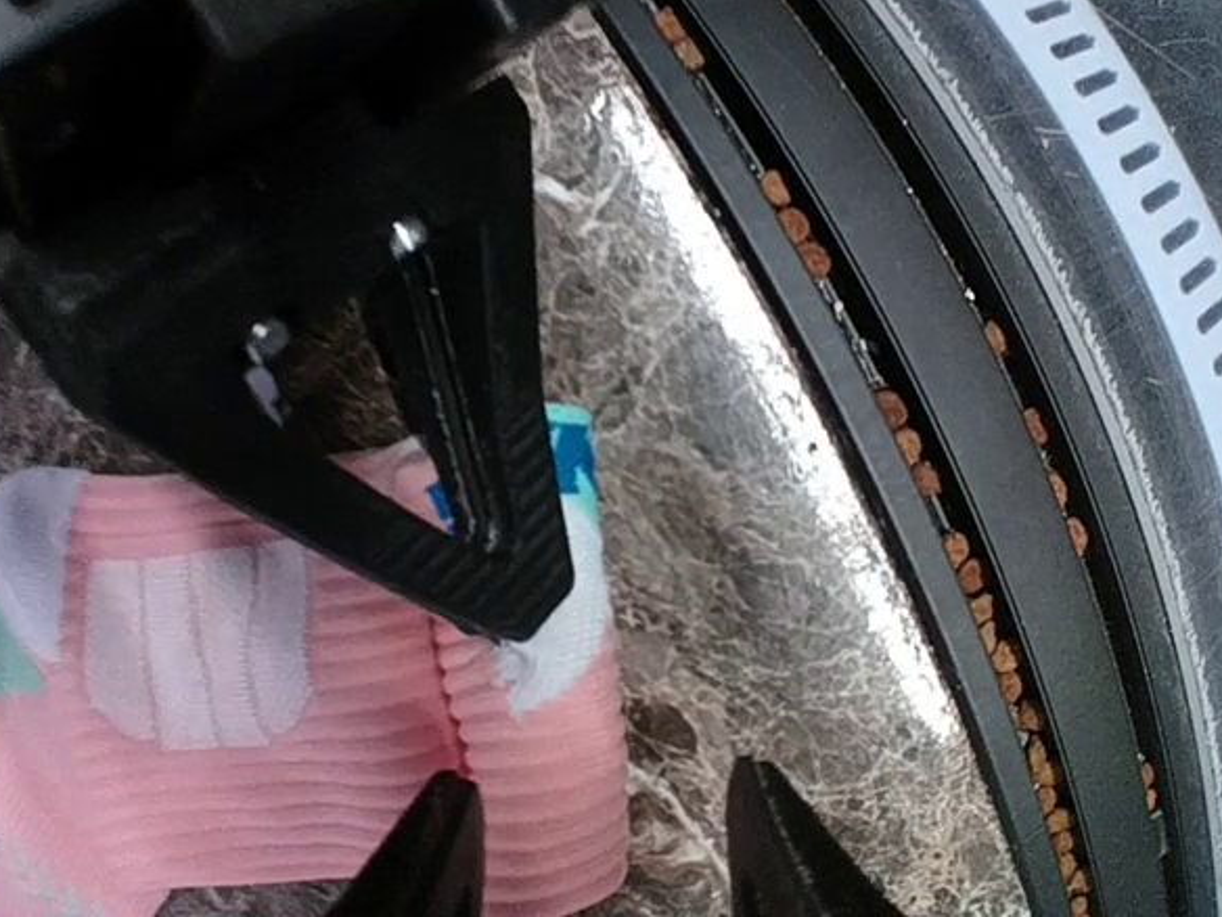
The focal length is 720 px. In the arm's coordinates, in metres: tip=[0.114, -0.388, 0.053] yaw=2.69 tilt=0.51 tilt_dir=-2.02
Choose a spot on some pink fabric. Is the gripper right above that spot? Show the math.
Pink fabric: pixel (126, 821)
Going straight down, the gripper lands at: (605, 750)
Gap right in the picture ≈ -0.100 m
Gap up in the picture ≈ -0.026 m
Picture right, in the arm's axes = (cos(yaw), sin(yaw)) = (cos(2.69), sin(2.69)) = (-0.900, 0.436)
Picture up, in the arm's axes = (-sin(yaw), cos(yaw)) = (-0.436, -0.900)
Move = gap right × picture right + gap up × picture up = -0.100 × (-0.900, 0.436) + (-0.026) × (-0.436, -0.900) = (0.101, -0.020) m
Goal = tip + move = (0.114, -0.388) + (0.101, -0.020) = (0.215, -0.408) m
Distance to move = √(0.101² + (-0.020)²) = 0.103 m
Lined up (within 0.02 m)? 0.103 ≥ 0.02, so no
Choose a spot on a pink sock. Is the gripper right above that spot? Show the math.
Pink sock: pixel (180, 702)
Going straight down, the gripper lands at: (605, 750)
Gap right in the picture ≈ -0.085 m
Gap up in the picture ≈ 0.001 m
Picture right, in the arm's axes = (cos(yaw), sin(yaw)) = (cos(2.69), sin(2.69)) = (-0.900, 0.436)
Picture up, in the arm's axes = (-sin(yaw), cos(yaw)) = (-0.436, -0.900)
Move = gap right × picture right + gap up × picture up = -0.085 × (-0.900, 0.436) + 0.001 × (-0.436, -0.900) = (0.076, -0.038) m
Goal = tip + move = (0.114, -0.388) + (0.076, -0.038) = (0.190, -0.426) m
Distance to move = √(0.076² + (-0.038)²) = 0.085 m
Lined up (within 0.02 m)? 0.085 ≥ 0.02, so no
